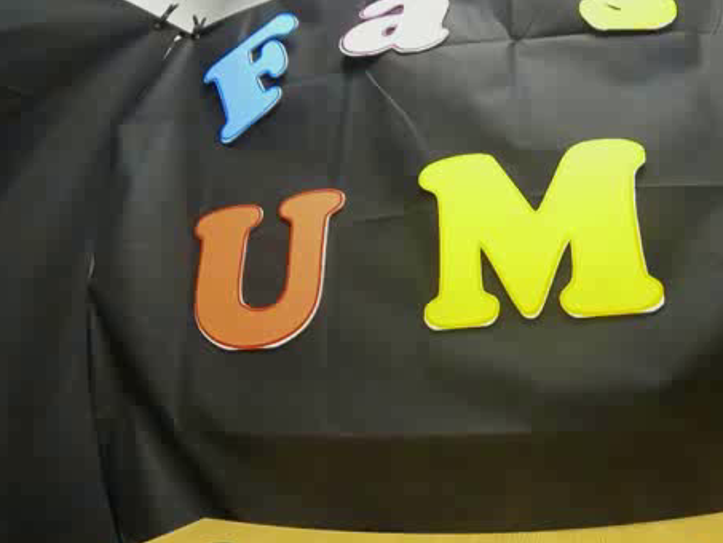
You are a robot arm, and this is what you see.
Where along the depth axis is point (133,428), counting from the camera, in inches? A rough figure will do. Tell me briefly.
The distance from the camera to point (133,428) is 33 inches.
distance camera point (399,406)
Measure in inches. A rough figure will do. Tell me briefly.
Point (399,406) lies at roughly 28 inches from the camera.
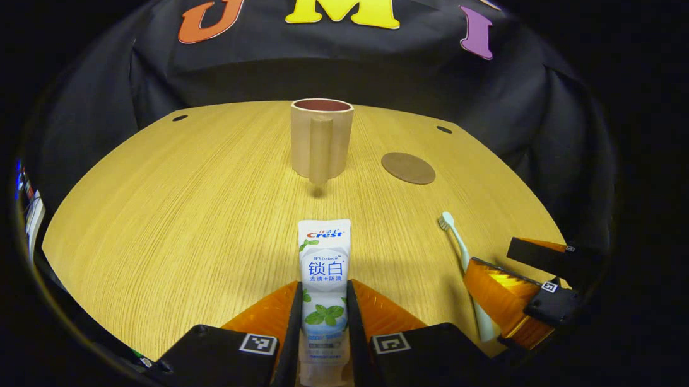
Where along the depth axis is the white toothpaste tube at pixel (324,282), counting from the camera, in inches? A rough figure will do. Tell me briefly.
The distance from the camera to the white toothpaste tube at pixel (324,282) is 5 inches.
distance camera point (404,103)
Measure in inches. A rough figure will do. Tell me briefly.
Point (404,103) lies at roughly 24 inches from the camera.
